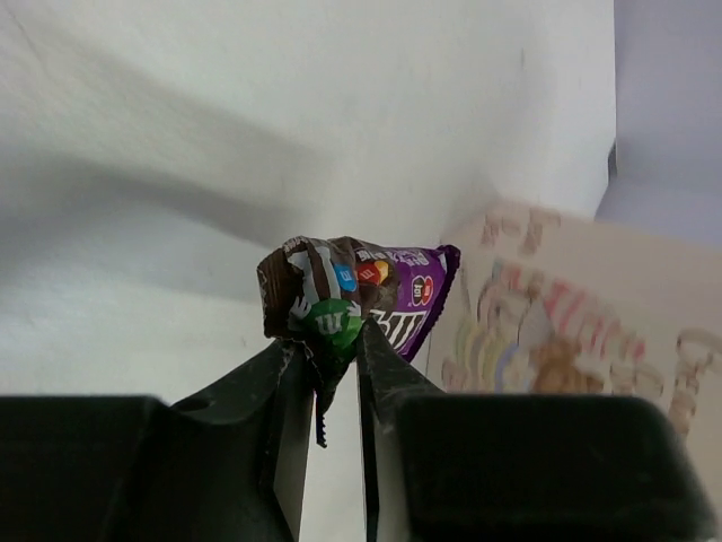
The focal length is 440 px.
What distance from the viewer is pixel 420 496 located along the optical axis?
3.1 centimetres

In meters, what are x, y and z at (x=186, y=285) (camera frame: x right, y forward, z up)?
(-0.069, 0.184, -0.004)

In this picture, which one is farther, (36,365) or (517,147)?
(517,147)

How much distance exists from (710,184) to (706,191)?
0.032m

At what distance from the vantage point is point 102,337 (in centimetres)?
16.3

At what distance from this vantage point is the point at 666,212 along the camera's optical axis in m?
0.837

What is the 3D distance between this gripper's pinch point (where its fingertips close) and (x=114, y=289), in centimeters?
8.3

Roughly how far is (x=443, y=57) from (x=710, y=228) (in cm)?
79.8

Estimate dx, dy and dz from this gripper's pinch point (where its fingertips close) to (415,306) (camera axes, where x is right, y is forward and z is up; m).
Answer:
(0.028, 0.009, 0.006)

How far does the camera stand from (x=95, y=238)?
0.148 metres

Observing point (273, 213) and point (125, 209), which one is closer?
point (125, 209)

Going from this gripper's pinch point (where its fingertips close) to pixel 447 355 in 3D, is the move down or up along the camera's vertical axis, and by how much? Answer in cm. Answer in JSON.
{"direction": "down", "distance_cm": 5.7}

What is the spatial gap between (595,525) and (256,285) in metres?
0.197

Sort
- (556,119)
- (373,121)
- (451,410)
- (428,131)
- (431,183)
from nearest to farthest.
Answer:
1. (451,410)
2. (373,121)
3. (428,131)
4. (431,183)
5. (556,119)

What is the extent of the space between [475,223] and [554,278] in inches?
3.71

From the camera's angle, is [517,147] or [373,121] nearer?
[373,121]

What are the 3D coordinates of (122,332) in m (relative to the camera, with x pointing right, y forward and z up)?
(-0.088, 0.169, -0.022)

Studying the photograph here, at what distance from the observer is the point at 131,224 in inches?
6.16

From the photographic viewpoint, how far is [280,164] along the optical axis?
0.199m

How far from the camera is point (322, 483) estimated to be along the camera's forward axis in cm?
34.6

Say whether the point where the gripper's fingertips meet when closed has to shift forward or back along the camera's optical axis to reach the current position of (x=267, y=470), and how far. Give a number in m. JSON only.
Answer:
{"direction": "back", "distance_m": 0.083}

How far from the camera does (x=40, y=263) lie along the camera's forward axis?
13.8cm

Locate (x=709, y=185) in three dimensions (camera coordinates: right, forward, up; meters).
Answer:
(0.628, 0.771, 0.158)

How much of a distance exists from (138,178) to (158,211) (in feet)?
0.047

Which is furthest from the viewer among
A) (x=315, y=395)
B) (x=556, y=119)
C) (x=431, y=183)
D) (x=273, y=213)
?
(x=556, y=119)

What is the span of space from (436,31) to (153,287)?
0.208m

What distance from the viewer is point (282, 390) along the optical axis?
8.3cm
